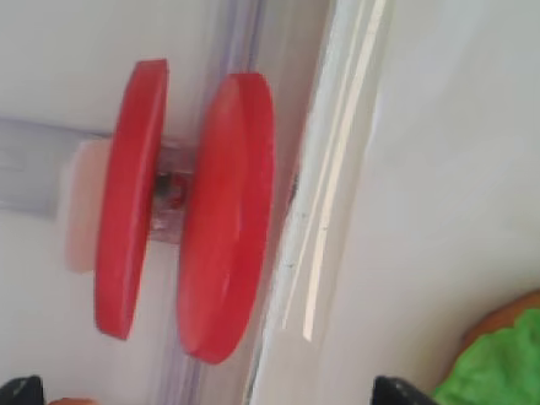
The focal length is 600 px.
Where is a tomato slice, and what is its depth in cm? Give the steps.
Position in the image: (228, 209)
Edge pixels: (204, 360), (251, 74)
Span in the image = √((251 − 204)² + (360 − 74)²) = 290 px
True span ≈ 7.8 cm
Distance from the camera = focal length × true span / span in the image = 600 × 7.8 / 290 = 16.1 cm
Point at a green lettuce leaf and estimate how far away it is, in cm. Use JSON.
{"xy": [520, 387], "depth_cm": 22.6}
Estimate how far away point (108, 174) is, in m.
0.138
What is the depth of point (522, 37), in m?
0.207
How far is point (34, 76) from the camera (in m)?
0.212
